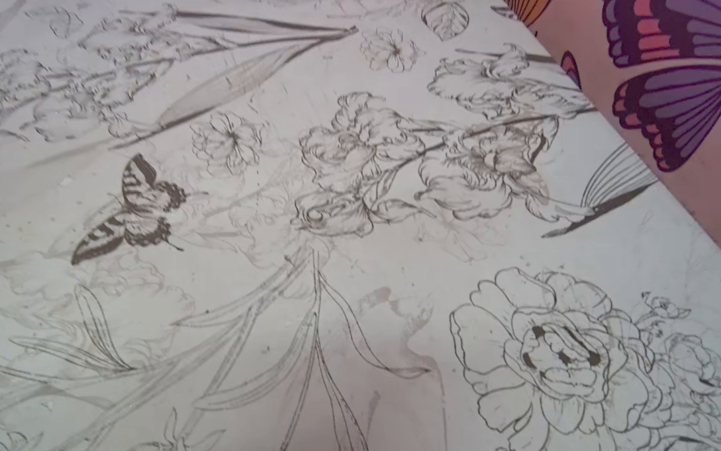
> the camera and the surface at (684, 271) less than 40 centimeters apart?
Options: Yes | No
Yes
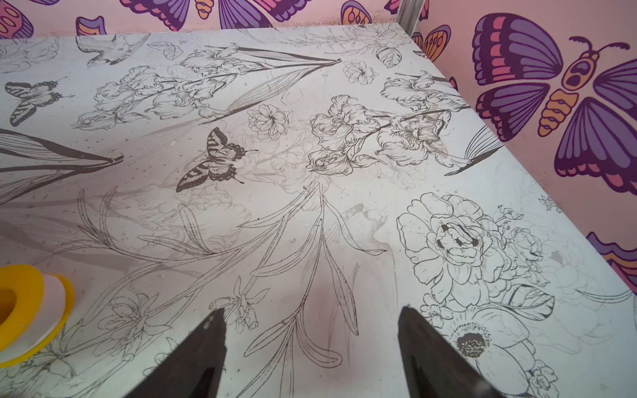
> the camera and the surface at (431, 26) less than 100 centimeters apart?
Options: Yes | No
Yes
